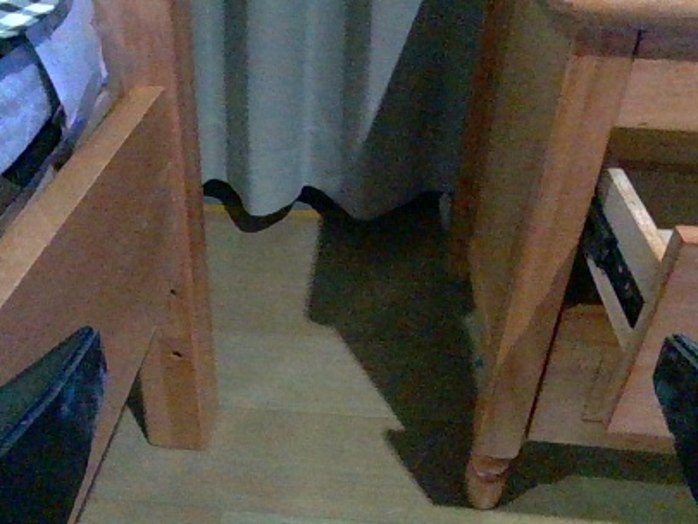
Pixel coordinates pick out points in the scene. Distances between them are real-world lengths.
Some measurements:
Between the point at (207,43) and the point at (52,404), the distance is 87.8 cm.
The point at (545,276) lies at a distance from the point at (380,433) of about 30.6 cm.
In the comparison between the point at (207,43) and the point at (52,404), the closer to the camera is the point at (52,404).
